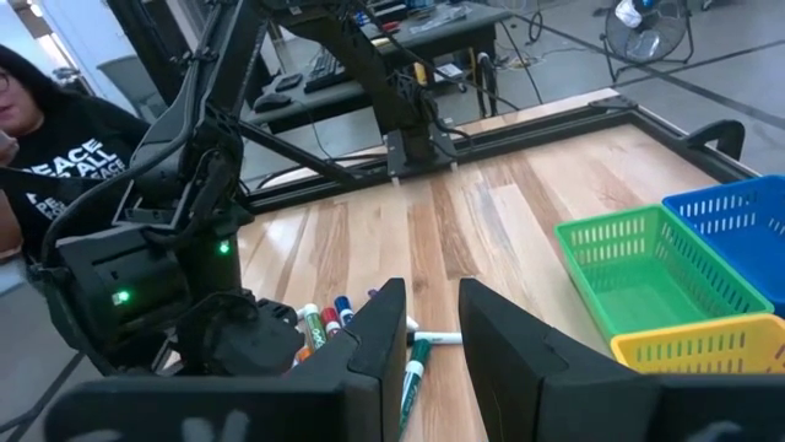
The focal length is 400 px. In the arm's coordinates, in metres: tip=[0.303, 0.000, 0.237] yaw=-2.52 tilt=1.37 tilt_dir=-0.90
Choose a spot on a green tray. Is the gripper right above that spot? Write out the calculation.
Green tray: at (650, 263)
Where the gripper would land: below the picture
Gap right in the picture: about 0.216 m
Gap up in the picture: about 0.248 m
Picture right, in the arm's axes = (cos(yaw), sin(yaw)) = (cos(-2.52), sin(-2.52)) = (-0.813, -0.582)
Picture up, in the arm's axes = (-sin(yaw), cos(yaw)) = (0.582, -0.813)
Move = gap right * picture right + gap up * picture up = 0.216 * (-0.813, -0.582) + 0.248 * (0.582, -0.813) = (-0.031, -0.327) m
Target = tip + move = (0.303, 0.000) + (-0.031, -0.327) = (0.272, -0.327) m
Distance to move = sqrt((-0.031)^2 + (-0.327)^2) = 0.328 m
Lined up (within 0.02 m)? 0.328 >= 0.02, so no
